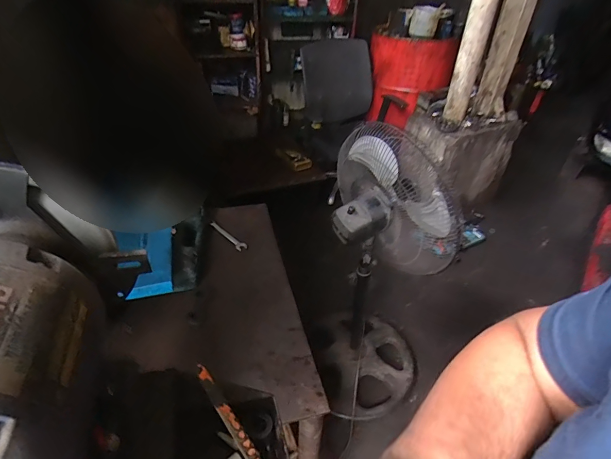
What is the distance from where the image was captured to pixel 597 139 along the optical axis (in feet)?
7.160

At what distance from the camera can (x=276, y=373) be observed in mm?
665

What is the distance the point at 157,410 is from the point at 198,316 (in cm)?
41.2

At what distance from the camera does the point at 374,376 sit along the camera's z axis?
4.902 ft

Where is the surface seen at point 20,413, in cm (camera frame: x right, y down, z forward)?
(-13.0, 8.4, 17.2)

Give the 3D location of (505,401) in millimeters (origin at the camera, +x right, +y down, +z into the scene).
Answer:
(157, 135, 296)

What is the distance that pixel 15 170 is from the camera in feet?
0.862

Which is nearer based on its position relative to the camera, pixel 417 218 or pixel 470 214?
pixel 417 218

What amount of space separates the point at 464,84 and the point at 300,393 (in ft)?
6.639

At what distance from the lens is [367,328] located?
5.393 ft

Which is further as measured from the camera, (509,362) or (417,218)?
(417,218)

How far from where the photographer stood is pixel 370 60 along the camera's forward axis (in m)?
2.624

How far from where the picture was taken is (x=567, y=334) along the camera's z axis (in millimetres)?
282

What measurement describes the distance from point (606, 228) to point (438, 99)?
1239mm

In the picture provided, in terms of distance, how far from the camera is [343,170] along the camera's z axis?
50.15 inches

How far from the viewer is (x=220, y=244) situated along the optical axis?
0.959 m

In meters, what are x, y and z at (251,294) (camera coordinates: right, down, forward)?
(-0.117, 0.141, 0.820)

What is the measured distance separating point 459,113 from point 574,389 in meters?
2.199

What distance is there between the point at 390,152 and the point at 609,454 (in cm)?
94.3

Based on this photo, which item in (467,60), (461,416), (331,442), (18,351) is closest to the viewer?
(18,351)

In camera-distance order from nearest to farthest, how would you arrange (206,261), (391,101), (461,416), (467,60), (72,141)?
(461,416) < (206,261) < (72,141) < (467,60) < (391,101)

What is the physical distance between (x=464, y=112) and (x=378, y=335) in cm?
141.2

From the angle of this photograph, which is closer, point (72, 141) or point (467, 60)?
point (72, 141)
